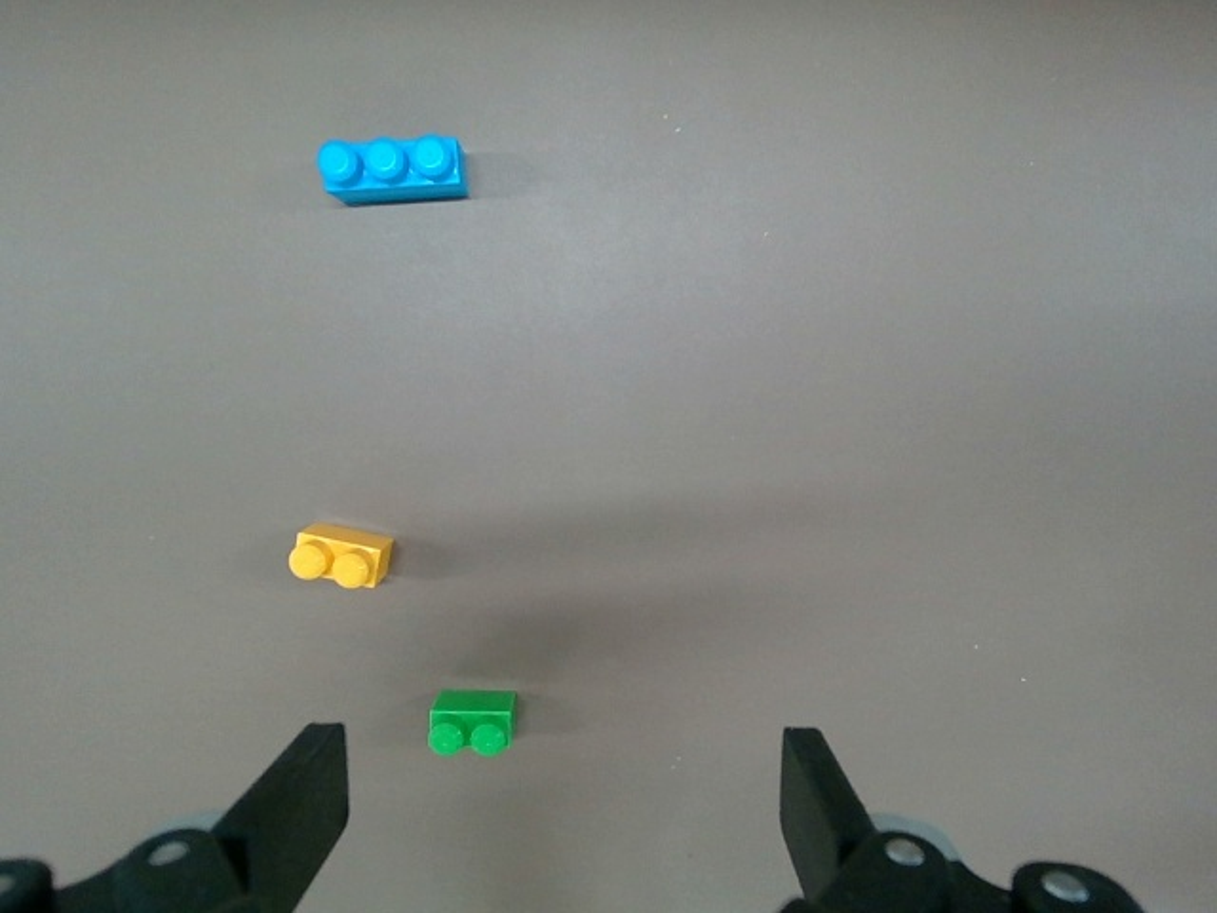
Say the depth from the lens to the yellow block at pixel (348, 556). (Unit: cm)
53.7 cm
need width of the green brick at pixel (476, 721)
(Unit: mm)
64 mm
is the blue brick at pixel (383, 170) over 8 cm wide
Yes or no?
No
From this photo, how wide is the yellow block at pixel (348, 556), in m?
0.066 m
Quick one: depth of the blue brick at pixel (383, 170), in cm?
50.2 cm
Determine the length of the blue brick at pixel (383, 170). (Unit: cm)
9.7 cm
